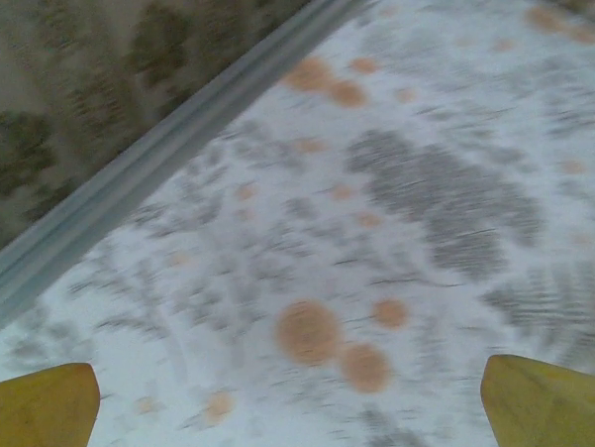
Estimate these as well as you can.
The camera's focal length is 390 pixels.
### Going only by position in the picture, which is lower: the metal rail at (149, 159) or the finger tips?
The finger tips.

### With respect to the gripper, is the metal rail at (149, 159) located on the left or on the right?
Left.

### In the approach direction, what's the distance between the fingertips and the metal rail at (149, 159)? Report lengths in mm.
Approx. 228 mm.

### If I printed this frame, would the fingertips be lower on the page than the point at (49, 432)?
No.

